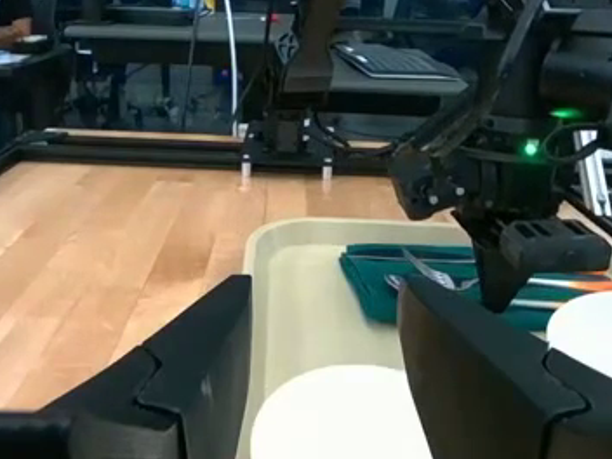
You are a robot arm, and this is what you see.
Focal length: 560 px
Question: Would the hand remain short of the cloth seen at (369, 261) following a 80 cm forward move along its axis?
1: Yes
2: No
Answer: 2

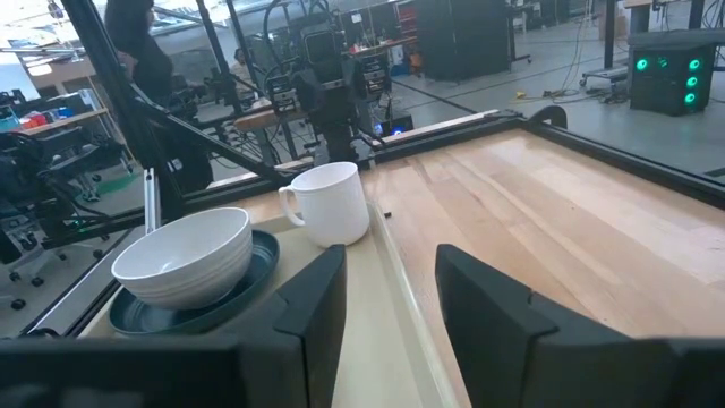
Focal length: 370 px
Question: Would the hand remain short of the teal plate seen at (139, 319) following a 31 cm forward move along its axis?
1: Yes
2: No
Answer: 2

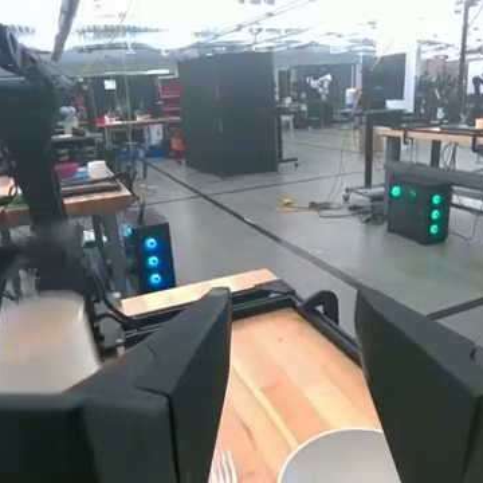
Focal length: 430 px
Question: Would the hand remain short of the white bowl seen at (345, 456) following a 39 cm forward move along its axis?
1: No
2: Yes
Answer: 1

